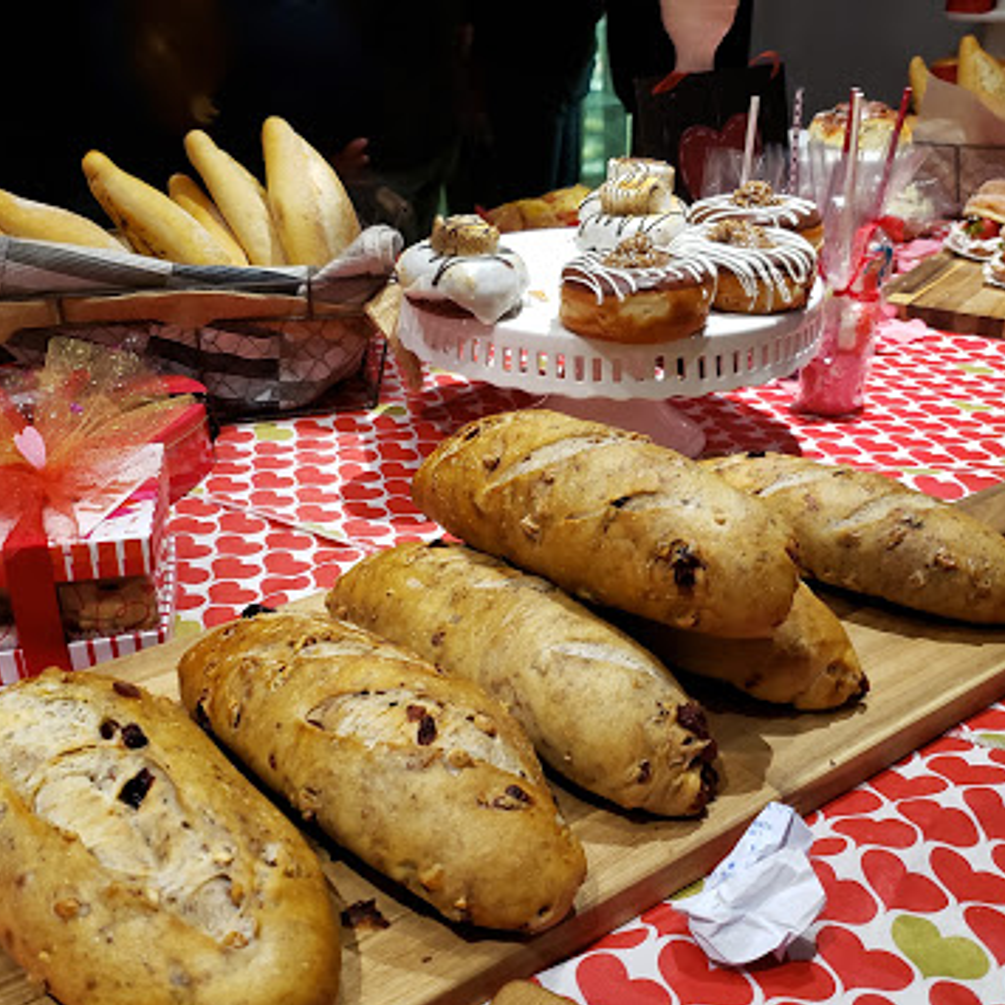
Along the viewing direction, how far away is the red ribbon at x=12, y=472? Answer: 92.3 centimeters, roughly.
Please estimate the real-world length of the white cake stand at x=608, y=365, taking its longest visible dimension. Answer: My estimate is 27.9 centimeters.
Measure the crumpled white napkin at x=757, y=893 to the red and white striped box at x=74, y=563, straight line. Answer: About 41.8 centimeters.
